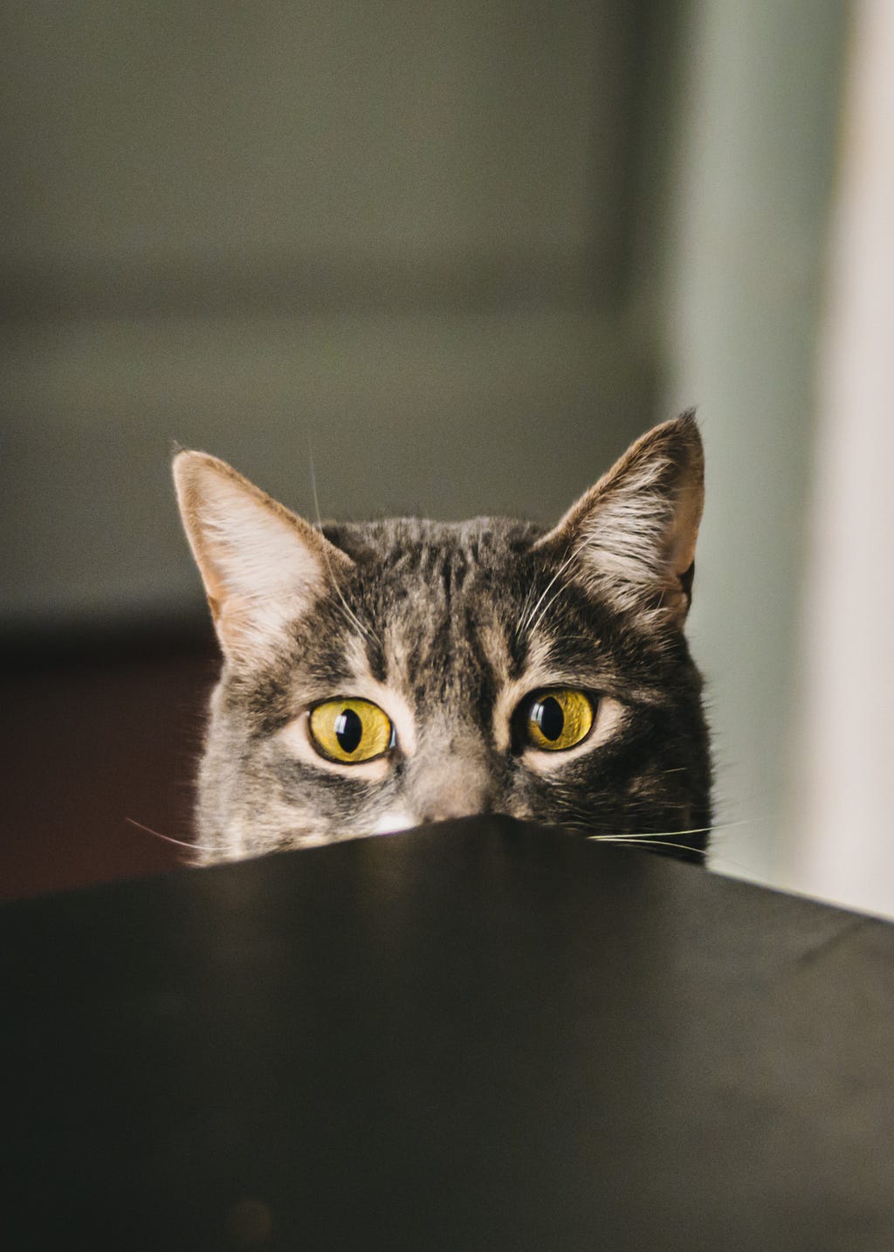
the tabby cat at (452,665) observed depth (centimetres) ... 31.1
